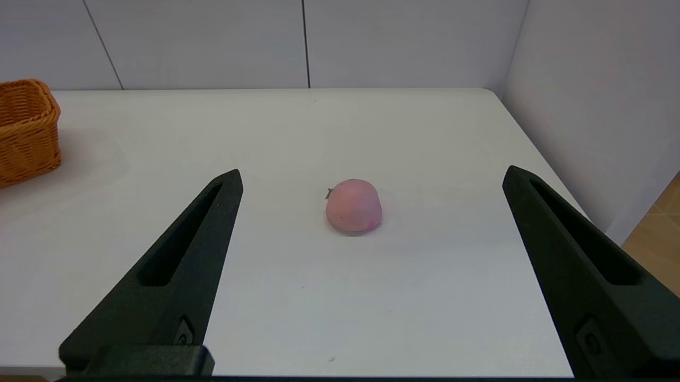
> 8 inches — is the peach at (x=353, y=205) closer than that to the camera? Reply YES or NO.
NO.
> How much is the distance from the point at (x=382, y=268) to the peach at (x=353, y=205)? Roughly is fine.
In the real scene, the point at (x=382, y=268) and the peach at (x=353, y=205) are separated by 3 inches, point to point.
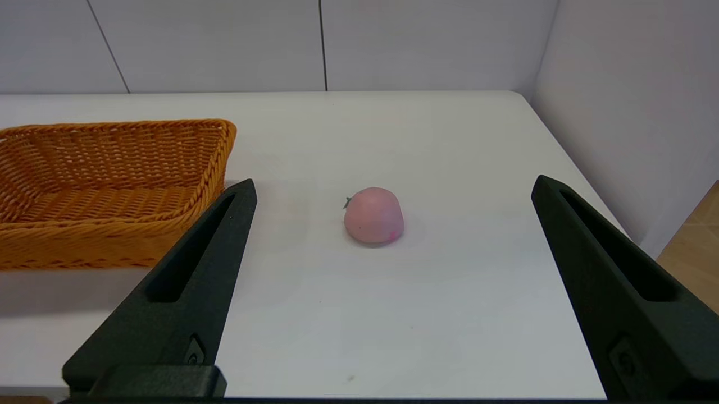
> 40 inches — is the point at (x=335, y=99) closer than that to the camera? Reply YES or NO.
YES.
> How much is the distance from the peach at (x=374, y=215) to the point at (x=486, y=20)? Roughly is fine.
In the real scene, the peach at (x=374, y=215) and the point at (x=486, y=20) are separated by 18 inches, point to point.
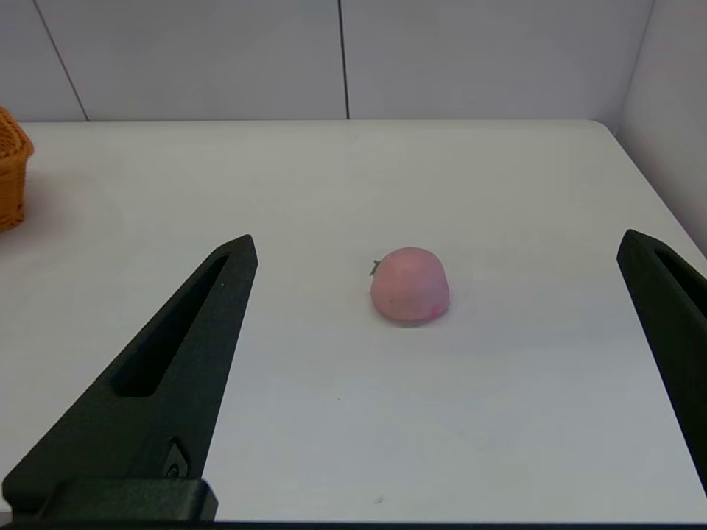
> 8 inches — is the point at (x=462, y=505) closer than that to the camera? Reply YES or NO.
NO.
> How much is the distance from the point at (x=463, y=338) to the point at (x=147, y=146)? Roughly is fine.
In the real scene, the point at (x=463, y=338) and the point at (x=147, y=146) are separated by 21 inches, point to point.
